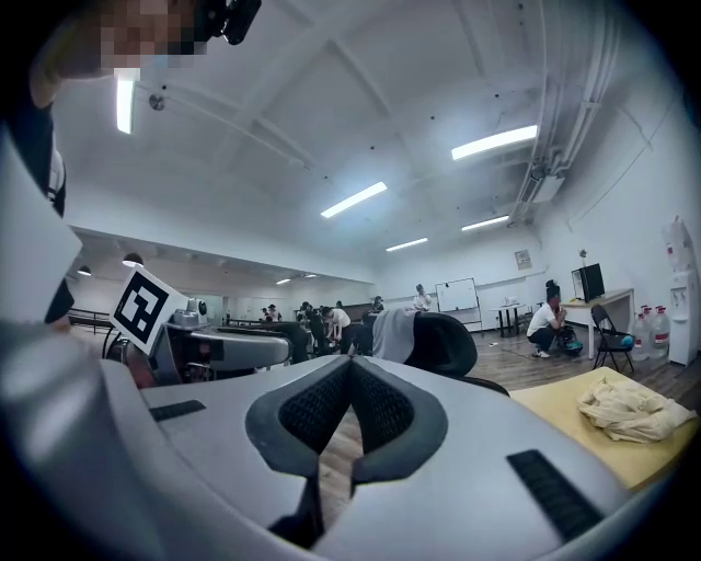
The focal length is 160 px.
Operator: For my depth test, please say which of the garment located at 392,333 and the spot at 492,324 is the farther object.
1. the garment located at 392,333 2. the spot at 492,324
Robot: 2. the spot at 492,324
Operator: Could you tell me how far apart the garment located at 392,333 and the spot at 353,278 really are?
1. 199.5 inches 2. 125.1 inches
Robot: 1. 199.5 inches
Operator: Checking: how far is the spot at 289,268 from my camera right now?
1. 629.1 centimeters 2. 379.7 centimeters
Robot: 2. 379.7 centimeters
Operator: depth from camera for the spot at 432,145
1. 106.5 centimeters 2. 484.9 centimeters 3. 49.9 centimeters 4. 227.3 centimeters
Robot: 4. 227.3 centimeters
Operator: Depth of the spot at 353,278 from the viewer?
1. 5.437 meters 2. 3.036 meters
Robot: 1. 5.437 meters
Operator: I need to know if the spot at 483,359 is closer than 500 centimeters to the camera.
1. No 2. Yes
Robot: 2. Yes
